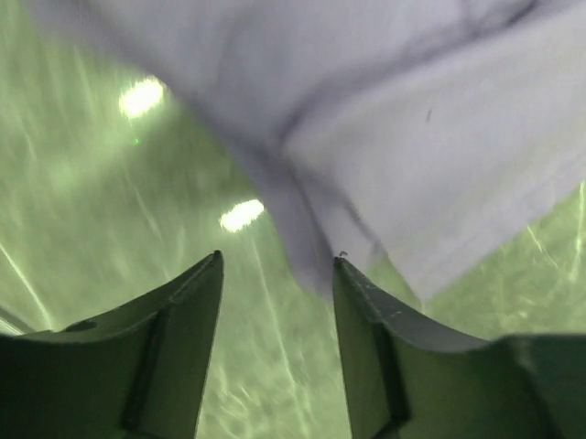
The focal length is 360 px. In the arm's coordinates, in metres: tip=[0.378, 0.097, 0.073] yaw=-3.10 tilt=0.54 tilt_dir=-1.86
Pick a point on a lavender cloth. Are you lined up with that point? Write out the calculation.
Lavender cloth: at (409, 130)
Spot straight below the gripper: (261, 213)
Offset right in the image ~ 0.081 m
Offset up in the image ~ 0.047 m
Image right, in the arm's axes = (cos(yaw), sin(yaw)) = (cos(-3.10), sin(-3.10)) = (-0.999, -0.042)
Image up, in the arm's axes = (-sin(yaw), cos(yaw)) = (0.042, -0.999)
Move = offset right * image right + offset up * image up = 0.081 * (-0.999, -0.042) + 0.047 * (0.042, -0.999) = (-0.079, -0.050) m
Target = tip + move = (0.378, 0.097) + (-0.079, -0.050) = (0.299, 0.047) m
Distance to move = sqrt((-0.079)**2 + (-0.050)**2) = 0.093 m
Lined up (within 0.02 m)? 0.093 >= 0.02, so no
